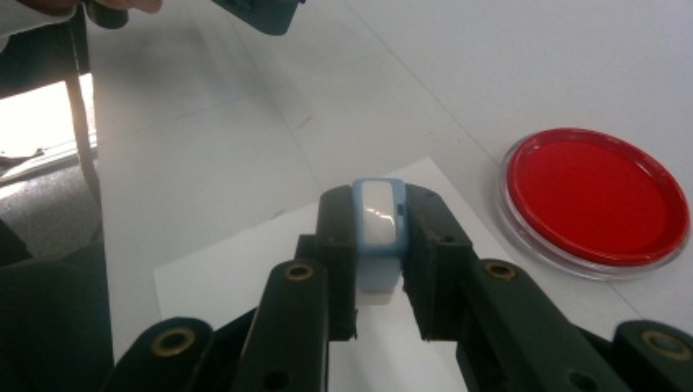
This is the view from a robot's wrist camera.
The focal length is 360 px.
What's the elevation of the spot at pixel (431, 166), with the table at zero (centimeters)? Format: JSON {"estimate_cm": 0.0}
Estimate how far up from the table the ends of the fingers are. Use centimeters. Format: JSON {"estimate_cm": 5.4}
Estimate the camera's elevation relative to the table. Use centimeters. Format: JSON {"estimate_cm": 15.1}
